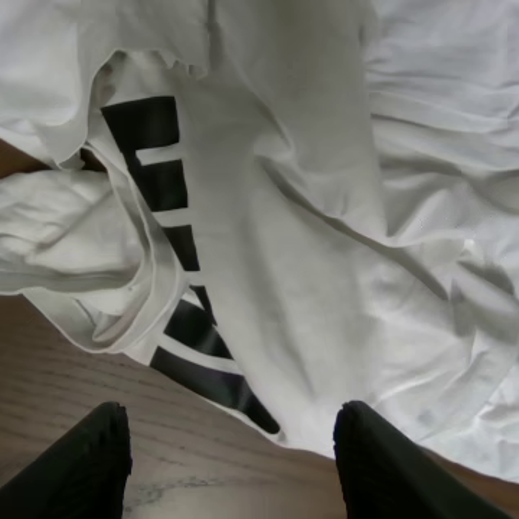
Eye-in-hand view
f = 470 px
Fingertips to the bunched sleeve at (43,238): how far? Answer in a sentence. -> From the fingertips, the distance to the bunched sleeve at (43,238) comes to 182 millimetres.
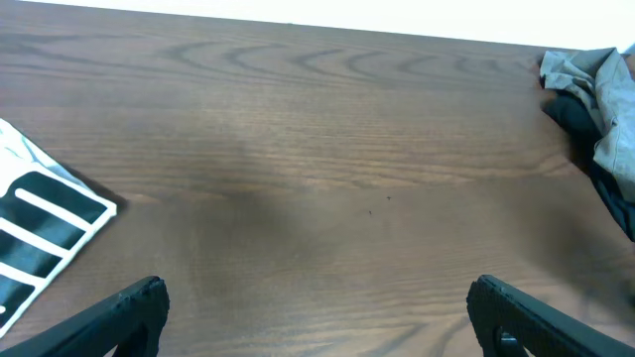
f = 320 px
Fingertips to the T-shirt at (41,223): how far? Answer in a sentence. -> From the fingertips, the distance to the T-shirt at (41,223) comes to 311 millimetres.
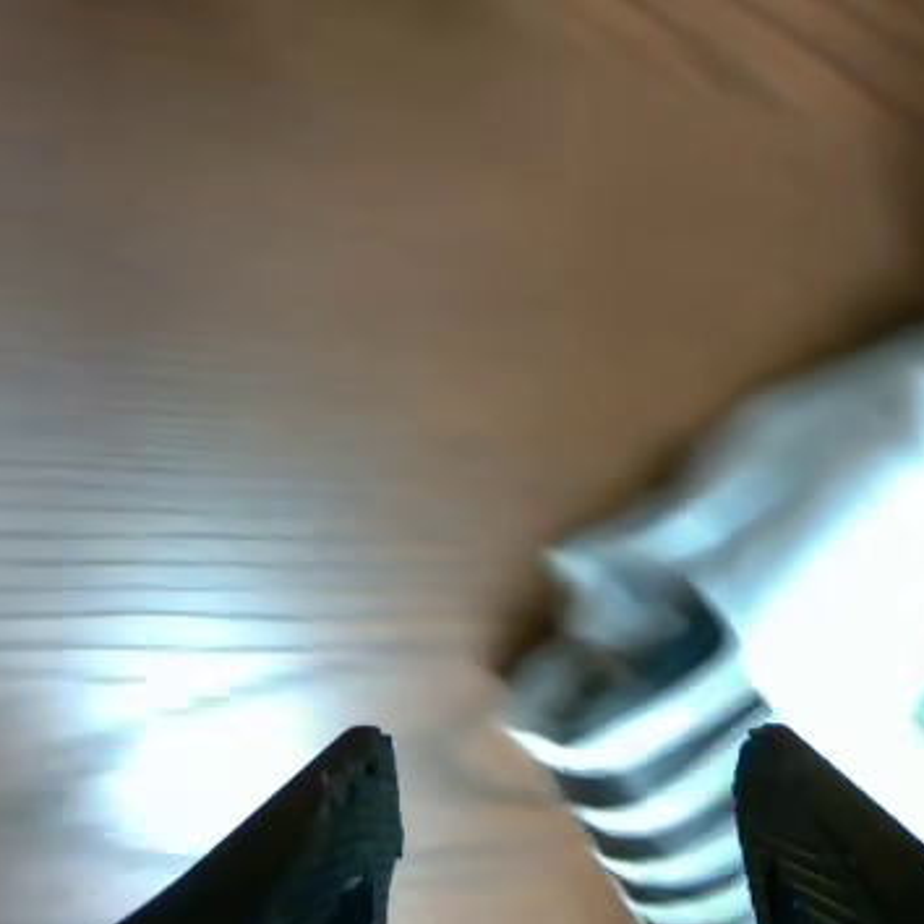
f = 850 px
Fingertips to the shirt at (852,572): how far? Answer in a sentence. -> From the fingertips, the distance to the shirt at (852,572) comes to 203 millimetres.
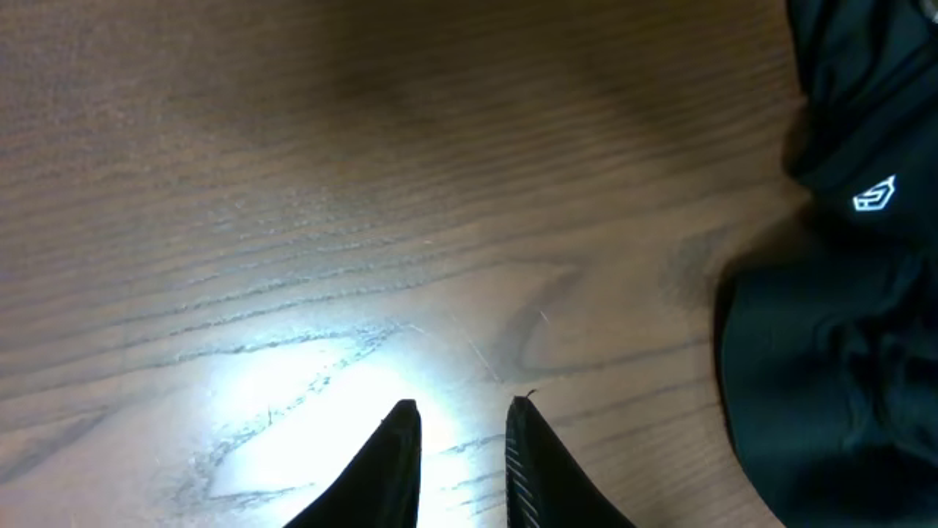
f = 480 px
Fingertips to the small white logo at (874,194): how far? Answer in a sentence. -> From the fingertips, the distance to the small white logo at (874,194) comes to 230 millimetres.
